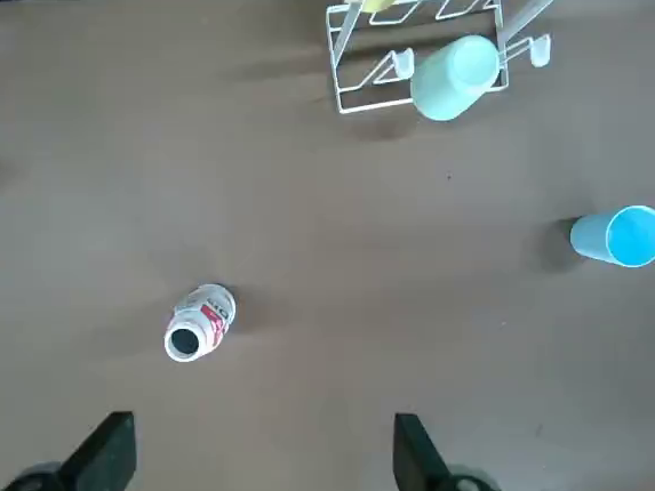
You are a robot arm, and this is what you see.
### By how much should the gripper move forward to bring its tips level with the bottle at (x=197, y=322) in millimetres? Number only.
275

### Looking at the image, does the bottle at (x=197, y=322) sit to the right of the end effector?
no

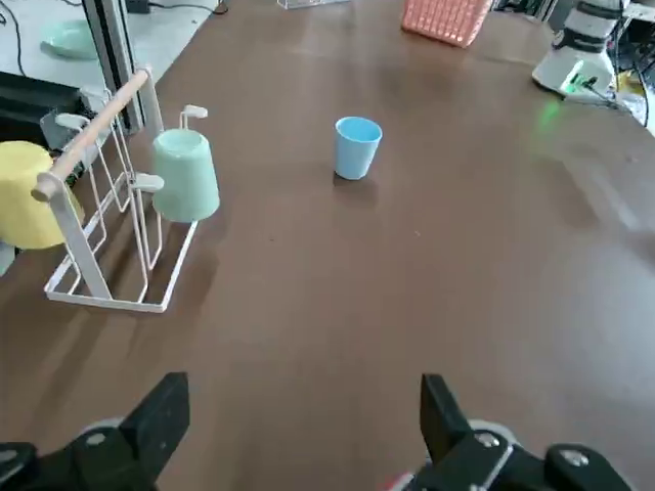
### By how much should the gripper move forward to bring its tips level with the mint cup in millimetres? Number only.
269

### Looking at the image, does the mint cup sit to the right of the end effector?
no

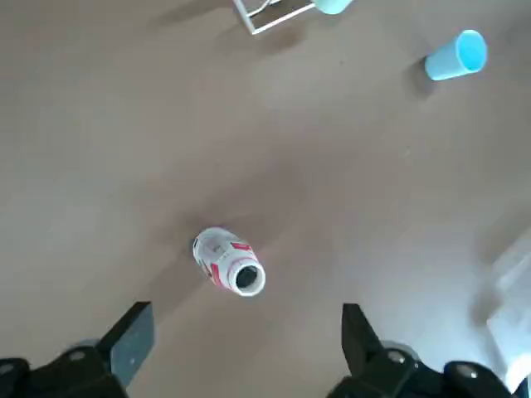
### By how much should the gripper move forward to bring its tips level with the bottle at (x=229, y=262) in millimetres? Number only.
194

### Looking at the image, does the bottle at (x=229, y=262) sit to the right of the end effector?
no

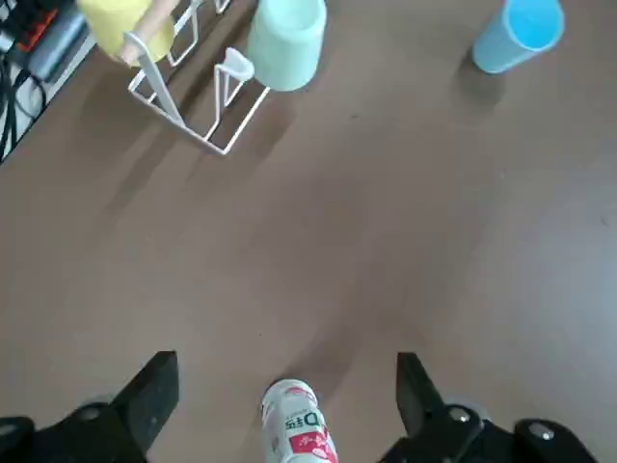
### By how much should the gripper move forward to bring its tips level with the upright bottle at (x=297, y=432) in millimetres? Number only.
159

